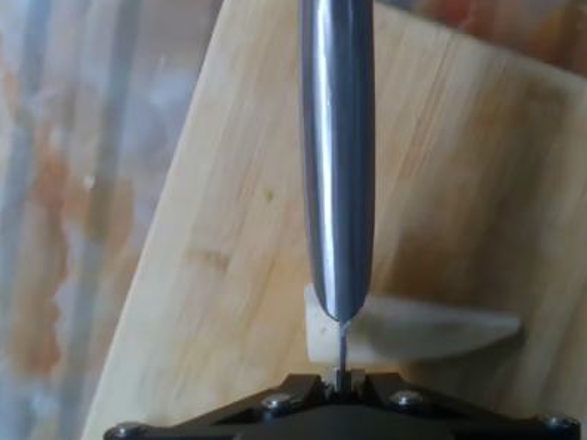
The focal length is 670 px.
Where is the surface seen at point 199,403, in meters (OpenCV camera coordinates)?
(-0.030, 0.058, 0.219)

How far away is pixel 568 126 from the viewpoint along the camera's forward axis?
188 mm

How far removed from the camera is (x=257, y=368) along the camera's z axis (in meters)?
0.215

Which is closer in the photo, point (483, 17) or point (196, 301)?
point (483, 17)

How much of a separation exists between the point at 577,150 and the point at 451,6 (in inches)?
2.23

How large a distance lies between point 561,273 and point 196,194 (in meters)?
0.114

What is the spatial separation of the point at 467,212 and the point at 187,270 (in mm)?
88

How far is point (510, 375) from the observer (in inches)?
7.98

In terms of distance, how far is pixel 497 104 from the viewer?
0.624ft

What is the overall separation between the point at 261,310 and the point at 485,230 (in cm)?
7.3

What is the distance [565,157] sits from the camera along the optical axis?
7.49 inches

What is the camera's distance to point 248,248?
209 millimetres

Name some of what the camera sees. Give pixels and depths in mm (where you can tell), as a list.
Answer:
- white radish (418, 332): 192 mm
- wooden cutting board (528, 193): 194 mm
- knife (338, 116)

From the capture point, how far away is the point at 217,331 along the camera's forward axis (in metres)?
0.215

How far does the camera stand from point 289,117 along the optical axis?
19.9cm

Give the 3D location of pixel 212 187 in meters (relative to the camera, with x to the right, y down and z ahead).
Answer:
(-0.024, -0.010, 0.207)

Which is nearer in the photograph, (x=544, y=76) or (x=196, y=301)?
(x=544, y=76)
